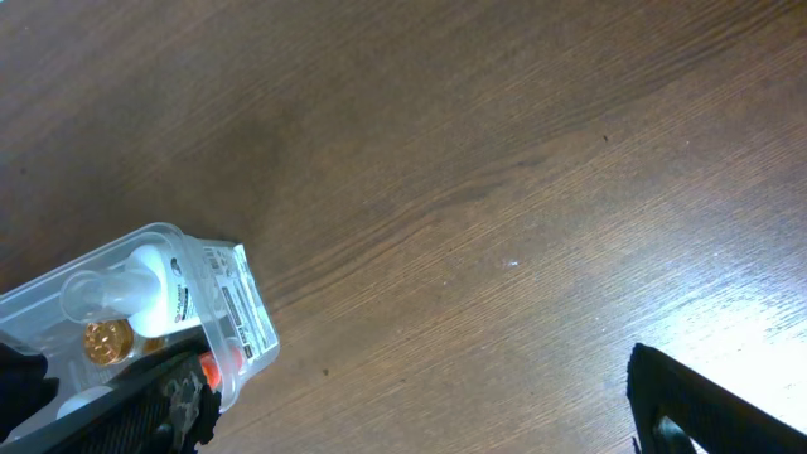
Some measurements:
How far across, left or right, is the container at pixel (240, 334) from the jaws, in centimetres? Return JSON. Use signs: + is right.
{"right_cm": -11.5}
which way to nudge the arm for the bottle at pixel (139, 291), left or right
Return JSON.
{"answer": "left"}
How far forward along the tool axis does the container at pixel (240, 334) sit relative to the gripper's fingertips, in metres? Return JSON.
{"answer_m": 0.160}
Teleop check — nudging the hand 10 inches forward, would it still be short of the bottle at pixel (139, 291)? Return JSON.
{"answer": false}
